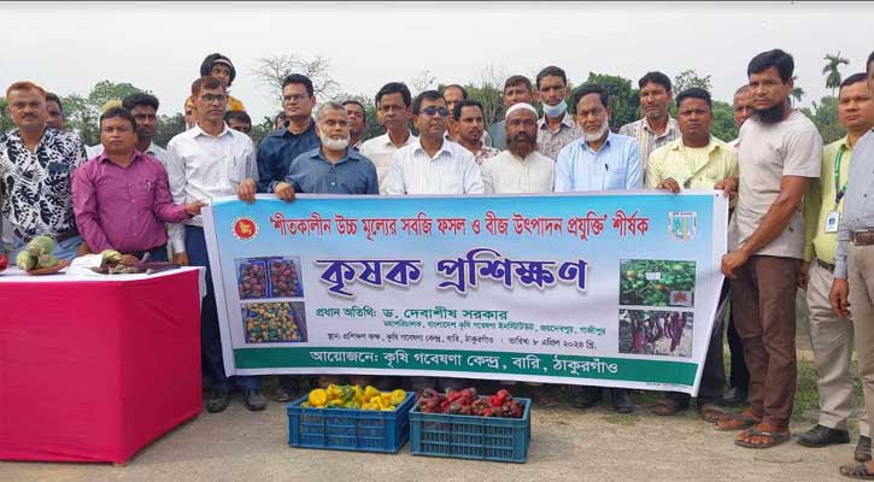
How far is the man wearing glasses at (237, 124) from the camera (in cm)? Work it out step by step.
Edge pixels: (226, 122), (251, 122)
Actual span ≈ 24.3 cm
Span in pixels = 251 - 226 = 25 px
Focal length ≈ 690 px
Distance from the camera = focal length · actual span / span in pixels = 690 · 24.3 / 25 = 670.7 cm
